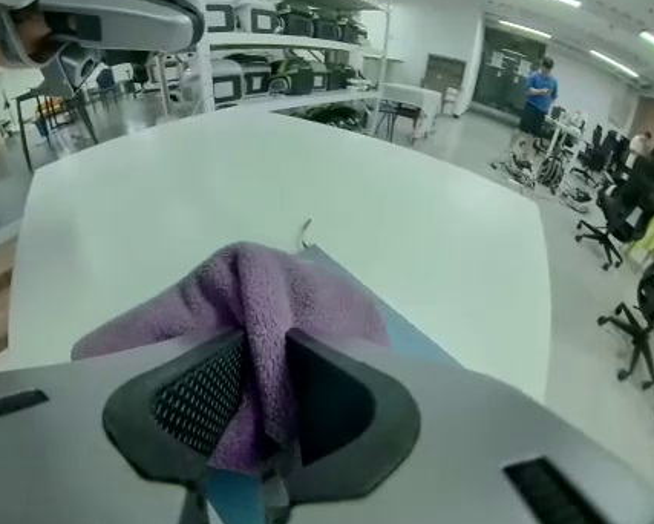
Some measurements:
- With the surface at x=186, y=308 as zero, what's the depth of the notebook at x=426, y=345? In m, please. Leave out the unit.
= 0.056
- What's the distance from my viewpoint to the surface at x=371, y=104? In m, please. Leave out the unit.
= 2.163
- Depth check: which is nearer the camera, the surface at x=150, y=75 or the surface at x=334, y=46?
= surface at x=334, y=46
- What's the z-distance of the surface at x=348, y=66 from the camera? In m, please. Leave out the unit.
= 1.768
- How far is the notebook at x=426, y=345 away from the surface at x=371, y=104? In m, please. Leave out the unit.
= 2.667
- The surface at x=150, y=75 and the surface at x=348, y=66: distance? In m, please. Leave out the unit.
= 4.382
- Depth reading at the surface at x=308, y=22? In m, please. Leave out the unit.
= 0.996
